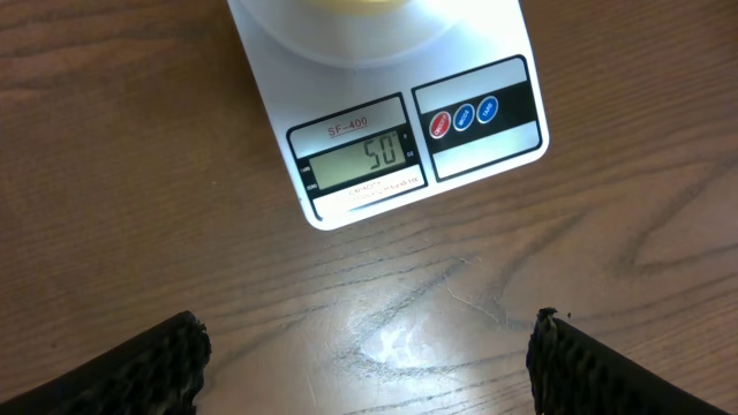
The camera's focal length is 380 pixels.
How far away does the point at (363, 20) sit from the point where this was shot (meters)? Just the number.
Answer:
0.185
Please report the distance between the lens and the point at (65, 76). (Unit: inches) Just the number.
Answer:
8.4
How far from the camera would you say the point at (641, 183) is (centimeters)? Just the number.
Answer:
24.4
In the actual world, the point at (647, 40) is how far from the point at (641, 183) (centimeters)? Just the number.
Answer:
9.1
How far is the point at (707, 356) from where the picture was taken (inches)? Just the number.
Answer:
10.2
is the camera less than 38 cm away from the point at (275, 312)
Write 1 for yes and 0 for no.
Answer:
1
